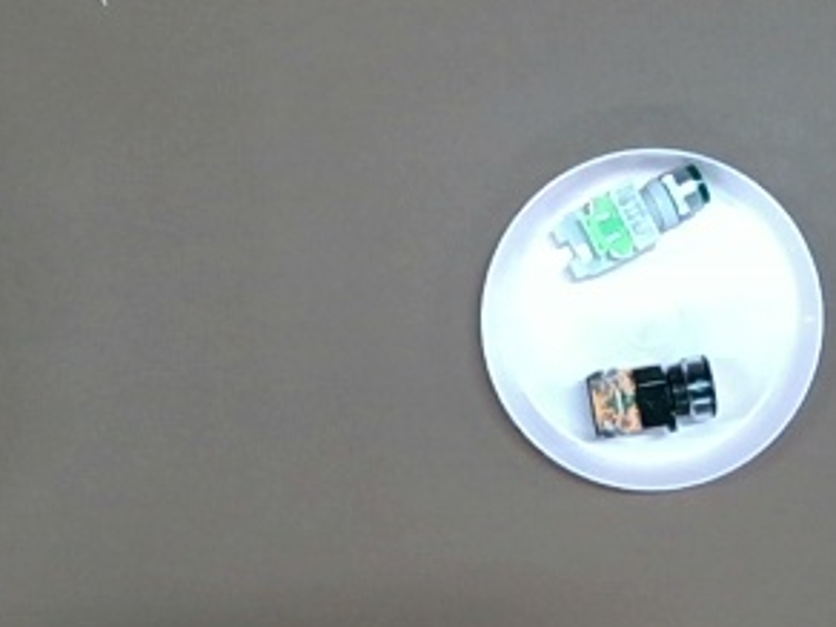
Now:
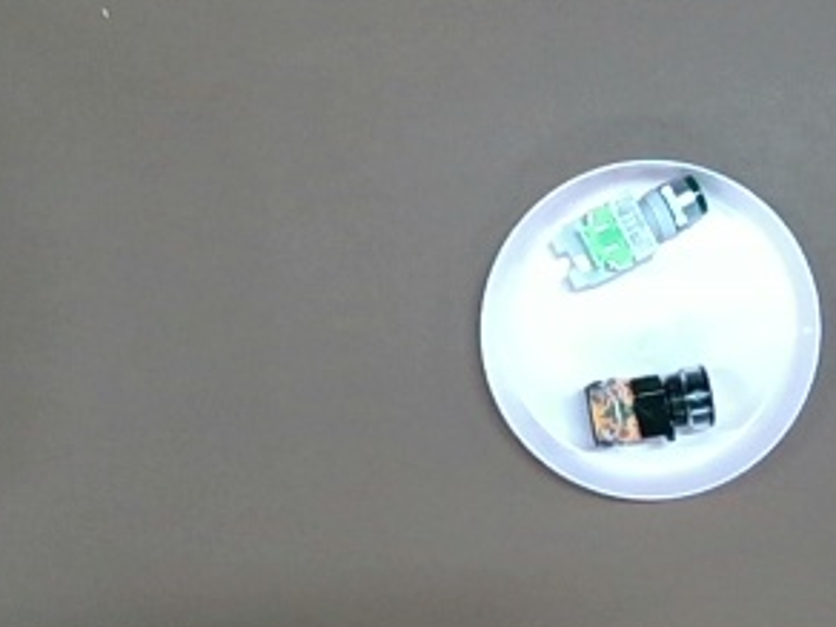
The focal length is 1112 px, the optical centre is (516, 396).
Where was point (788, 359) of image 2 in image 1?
[790, 349]
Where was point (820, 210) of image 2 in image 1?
[822, 199]
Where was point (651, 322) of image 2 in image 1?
[653, 311]
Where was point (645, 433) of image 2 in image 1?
[647, 424]
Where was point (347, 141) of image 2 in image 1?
[347, 130]
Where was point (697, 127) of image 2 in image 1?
[699, 116]
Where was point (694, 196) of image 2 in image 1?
[696, 185]
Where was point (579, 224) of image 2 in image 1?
[581, 213]
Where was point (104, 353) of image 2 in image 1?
[103, 343]
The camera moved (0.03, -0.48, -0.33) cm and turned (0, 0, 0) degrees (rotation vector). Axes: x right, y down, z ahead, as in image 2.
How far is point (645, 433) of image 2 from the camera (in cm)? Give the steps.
Match in image 1: (647, 424)
Lens distortion: small
Corrected for the turn = (647, 424) rotated by (0, 0, 0) degrees = (647, 424)
Parallax in y = 424 - 433 = -9 px, too small to triangulate
Depth by eye ~ 60.2 cm
